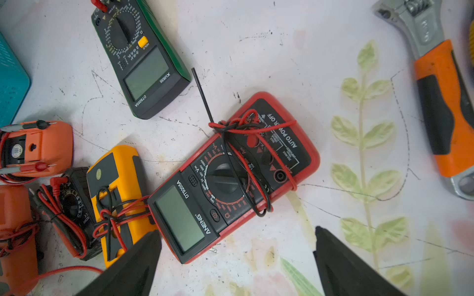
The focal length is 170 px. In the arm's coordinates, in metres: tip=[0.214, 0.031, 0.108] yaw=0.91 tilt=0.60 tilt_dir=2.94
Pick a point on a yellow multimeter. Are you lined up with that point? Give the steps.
Yellow multimeter: at (116, 175)
Where the gripper would land if it went straight down: (254, 208)
Gap right in the picture ~ -0.173 m
Gap up in the picture ~ 0.022 m
Picture right, in the arm's axes = (cos(yaw), sin(yaw)) = (cos(0.91), sin(0.91)) = (0.614, 0.790)
Picture up, in the arm's axes = (-sin(yaw), cos(yaw)) = (-0.790, 0.614)
Move = gap right * picture right + gap up * picture up = -0.173 * (0.614, 0.790) + 0.022 * (-0.790, 0.614) = (-0.124, -0.123) m
Goal = tip + move = (0.214, 0.031) + (-0.124, -0.123) = (0.090, -0.092) m
Distance to move = sqrt((-0.124)**2 + (-0.123)**2) = 0.175 m
Lined up (within 0.02 m)? 0.175 >= 0.02, so no
